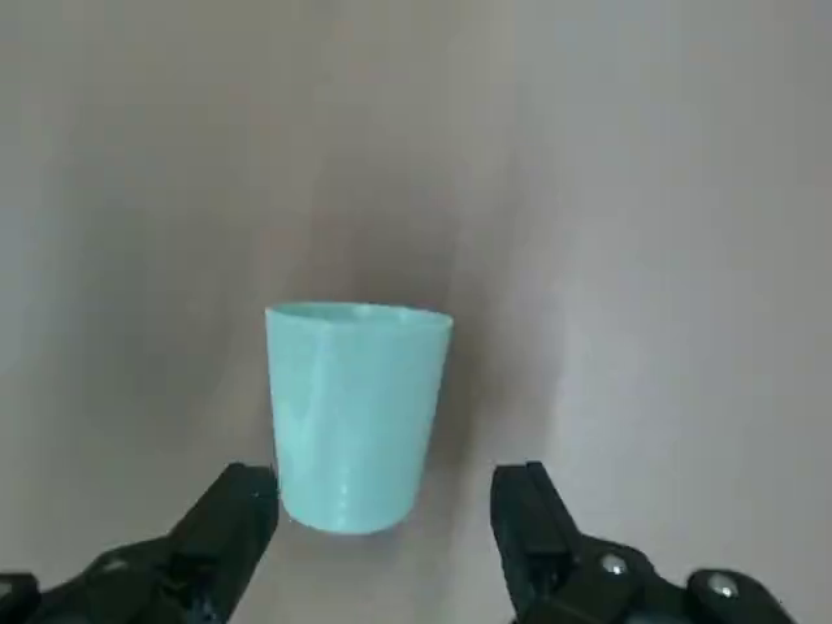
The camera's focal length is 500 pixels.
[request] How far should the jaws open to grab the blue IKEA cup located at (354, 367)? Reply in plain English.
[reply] The true width of the blue IKEA cup located at (354, 367) is 61 millimetres.
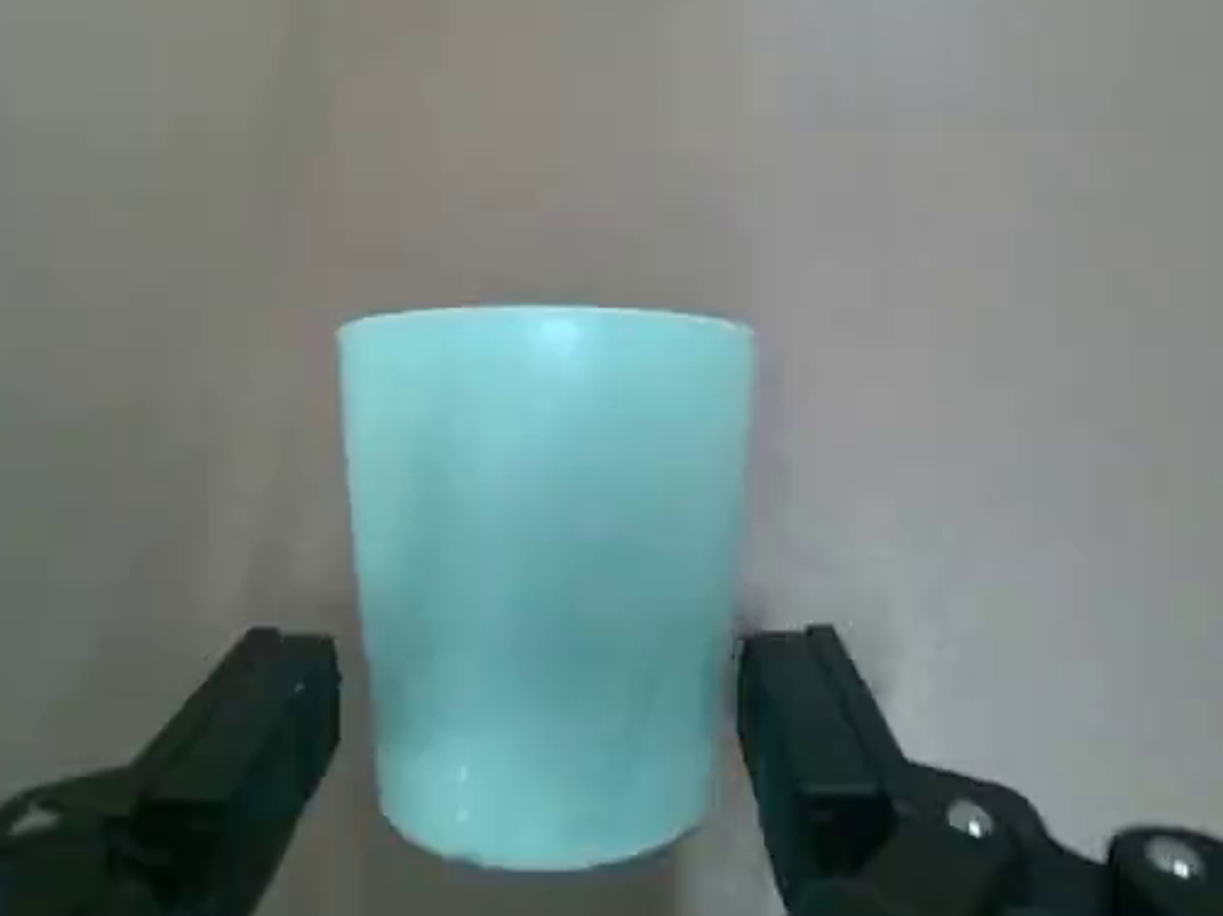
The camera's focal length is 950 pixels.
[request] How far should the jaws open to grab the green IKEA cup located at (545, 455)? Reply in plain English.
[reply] The true width of the green IKEA cup located at (545, 455) is 61 millimetres.
